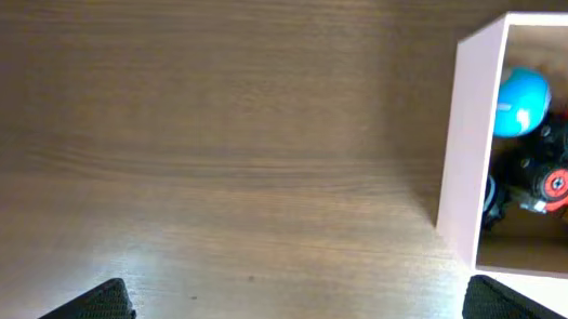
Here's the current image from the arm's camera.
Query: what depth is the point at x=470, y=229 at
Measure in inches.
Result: 10.1
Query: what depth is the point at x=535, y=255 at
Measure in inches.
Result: 10.7
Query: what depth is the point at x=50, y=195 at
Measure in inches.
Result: 16.5
